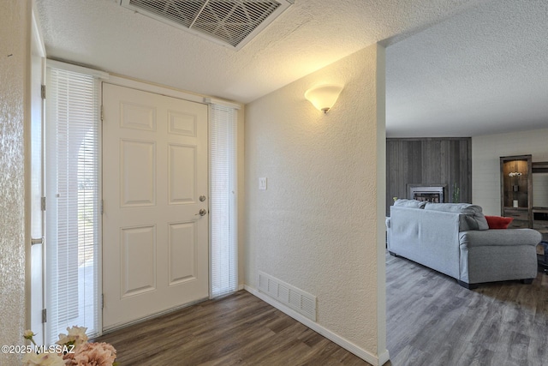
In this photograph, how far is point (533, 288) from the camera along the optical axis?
2.81 m

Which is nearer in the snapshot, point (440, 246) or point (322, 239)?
point (322, 239)

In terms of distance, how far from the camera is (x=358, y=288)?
1.75 metres

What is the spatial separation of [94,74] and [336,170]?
6.72ft

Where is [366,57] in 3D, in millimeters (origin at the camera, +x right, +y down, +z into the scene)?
(632, -864, 1688)

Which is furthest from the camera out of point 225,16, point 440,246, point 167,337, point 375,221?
point 440,246

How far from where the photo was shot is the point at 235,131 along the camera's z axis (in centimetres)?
280

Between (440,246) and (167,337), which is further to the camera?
(440,246)

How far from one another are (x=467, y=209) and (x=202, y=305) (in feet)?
10.6

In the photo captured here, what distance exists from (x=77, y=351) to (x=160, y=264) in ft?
5.50

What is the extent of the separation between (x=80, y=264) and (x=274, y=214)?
1.65 m

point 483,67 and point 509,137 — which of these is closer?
point 483,67

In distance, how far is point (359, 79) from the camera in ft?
5.69

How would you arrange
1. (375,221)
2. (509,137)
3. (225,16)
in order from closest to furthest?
(225,16), (375,221), (509,137)

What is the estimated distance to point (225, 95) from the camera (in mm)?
2607

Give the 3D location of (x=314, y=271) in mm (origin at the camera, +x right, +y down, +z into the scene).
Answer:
(344, 746, 2078)

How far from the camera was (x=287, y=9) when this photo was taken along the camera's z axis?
1320mm

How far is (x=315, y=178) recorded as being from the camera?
207cm

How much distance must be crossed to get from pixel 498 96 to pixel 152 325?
14.7 feet

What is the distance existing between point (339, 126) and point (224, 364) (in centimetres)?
188

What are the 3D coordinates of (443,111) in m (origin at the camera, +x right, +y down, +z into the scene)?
(2.54, -1.06, 3.67)

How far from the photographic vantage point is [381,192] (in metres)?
1.67

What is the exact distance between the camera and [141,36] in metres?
1.56
